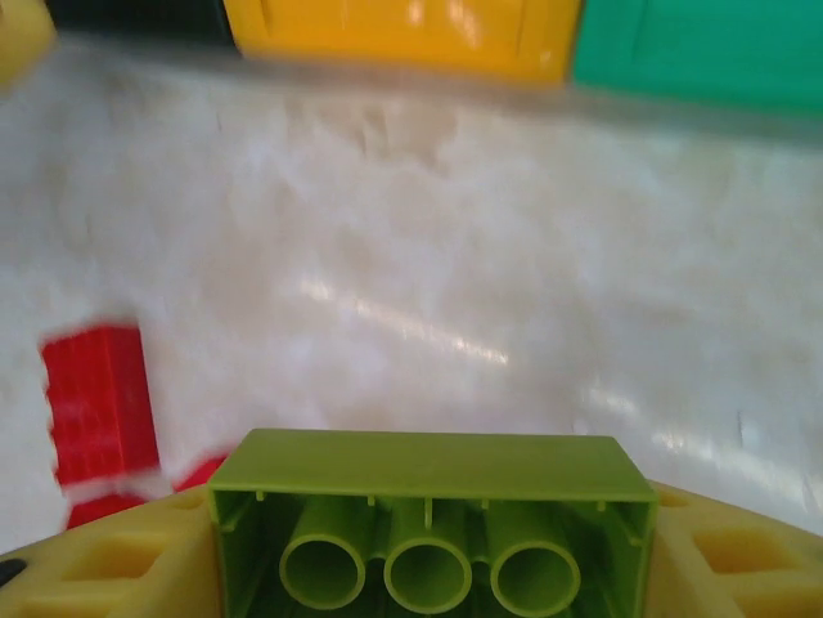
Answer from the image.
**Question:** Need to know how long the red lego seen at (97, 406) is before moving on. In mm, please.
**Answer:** ~60 mm.

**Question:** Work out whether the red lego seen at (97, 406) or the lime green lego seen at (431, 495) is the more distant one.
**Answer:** The red lego.

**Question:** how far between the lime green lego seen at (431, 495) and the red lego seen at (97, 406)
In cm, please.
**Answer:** ~18.3 cm.

